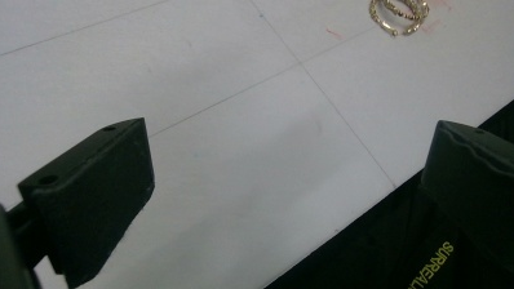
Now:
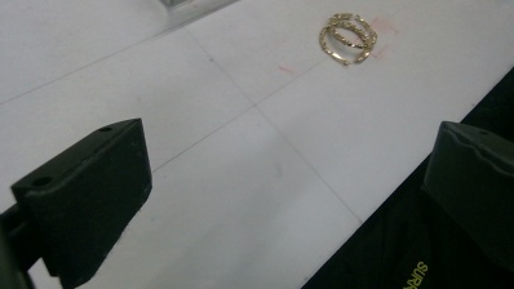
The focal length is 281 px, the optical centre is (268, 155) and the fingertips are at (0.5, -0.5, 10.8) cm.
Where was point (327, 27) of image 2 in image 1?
out of view
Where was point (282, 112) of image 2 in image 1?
[326, 73]
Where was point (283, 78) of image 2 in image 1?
[330, 40]
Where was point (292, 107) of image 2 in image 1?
[336, 70]
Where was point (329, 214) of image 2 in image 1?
[365, 176]
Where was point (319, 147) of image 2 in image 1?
[360, 111]
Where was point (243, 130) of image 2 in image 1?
[287, 86]
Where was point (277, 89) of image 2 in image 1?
[323, 51]
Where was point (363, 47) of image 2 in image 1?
[414, 18]
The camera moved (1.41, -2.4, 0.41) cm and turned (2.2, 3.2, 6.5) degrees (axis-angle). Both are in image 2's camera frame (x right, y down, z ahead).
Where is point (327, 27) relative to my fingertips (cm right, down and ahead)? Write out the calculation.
Same point in image 1: out of view, so can't triangulate
Depth by eye ≈ 24.0 cm
Right of the camera = (x - centre x) * depth / focal length = (327 - 268) * 24.0 / 281 = 5.0 cm
Down from the camera = (y - centre y) * depth / focal length = (27 - 155) * 24.0 / 281 = -10.9 cm
From the fingertips = (right, down, depth) - fingertips = (5.0, -10.9, 24.0) - (0.5, -0.5, 10.8) = (4.5, -10.4, 13.2) cm
Is that point where the fingertips would close? no
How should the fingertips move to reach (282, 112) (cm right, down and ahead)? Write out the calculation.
Same point in image 1: (326, 73)
Lens distortion: small
Corrected for the turn = (326, 73) rotated by (-2.2, -3.2, -6.5) degrees = (300, 80)
Parallax in y = 80 - 112 = -32 px
Pixels from centre = 80 - 155 = -75 px
Depth = (focal length * move down - pixels from centre * move ahead) / parallax = (281 * (-2.4) - (-75) * 0.41) / (-32) = (-674.4 - (-30.75)) / (-32) = -643.65 / (-32) = 20.1 cm
Right of the camera = (x - centre x) * depth / focal length = (282 - 268) * 20.1 / 281 = 1.0 cm
Down from the camera = (y - centre y) * depth / focal length = (112 - 155) * 20.1 / 281 = -3.1 cm
From the fingertips = (right, down, depth) - fingertips = (1.0, -3.1, 20.1) - (0.5, -0.5, 10.8) = (0.5, -2.6, 9.3) cm
Is that point where the fingertips would close? no
